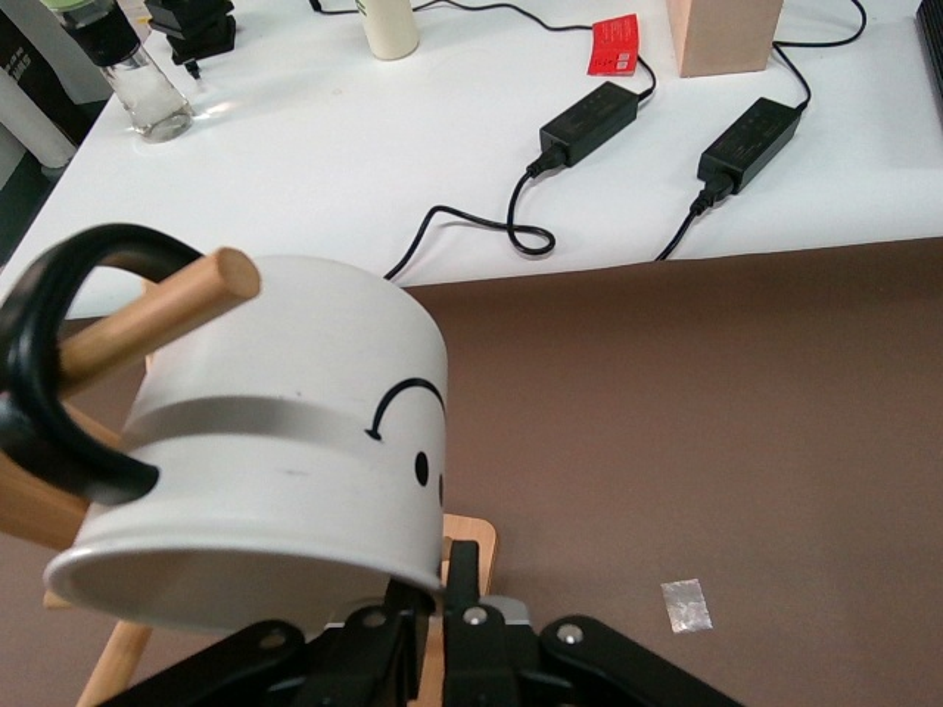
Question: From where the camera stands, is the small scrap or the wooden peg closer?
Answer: The wooden peg.

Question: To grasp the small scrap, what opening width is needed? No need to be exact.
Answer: 1 inch.

